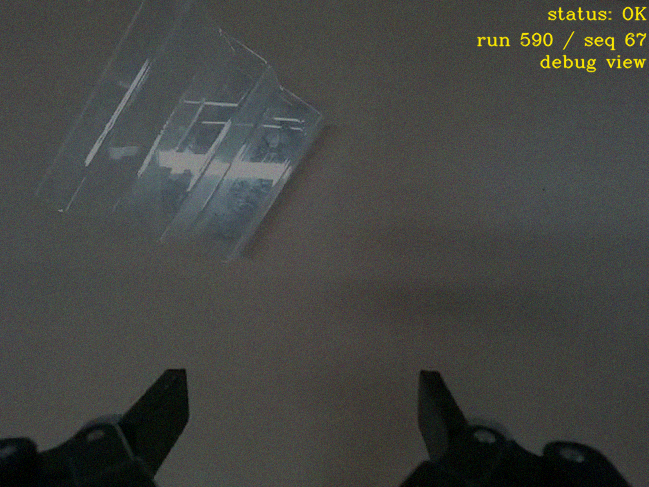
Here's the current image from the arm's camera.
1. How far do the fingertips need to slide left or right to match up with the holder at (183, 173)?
Left 6.5 in
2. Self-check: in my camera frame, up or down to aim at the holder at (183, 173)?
Up
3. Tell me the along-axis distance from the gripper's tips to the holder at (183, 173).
~12.7 in
